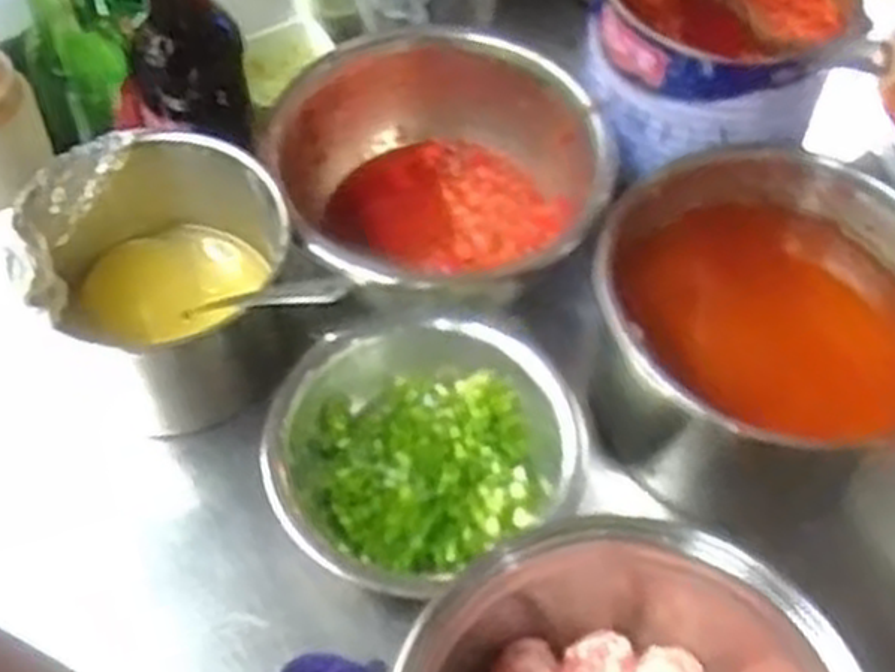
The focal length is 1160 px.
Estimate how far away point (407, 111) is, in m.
0.692
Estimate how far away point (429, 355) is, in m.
0.631
